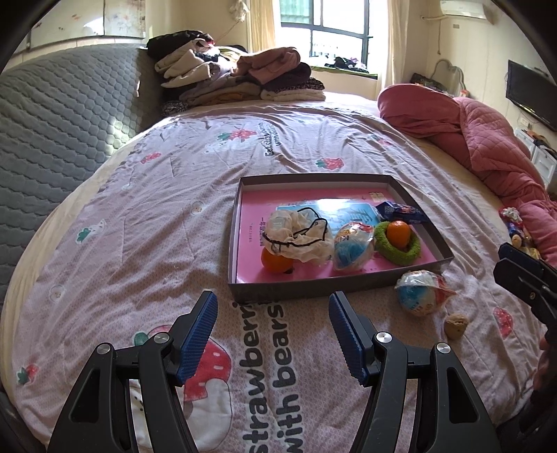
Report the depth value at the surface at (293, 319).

22.0 centimetres

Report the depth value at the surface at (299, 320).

21.8 centimetres

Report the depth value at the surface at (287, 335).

20.5 centimetres

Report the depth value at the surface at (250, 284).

21.5 centimetres

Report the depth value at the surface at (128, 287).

23.8 centimetres

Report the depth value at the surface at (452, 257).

22.4 centimetres

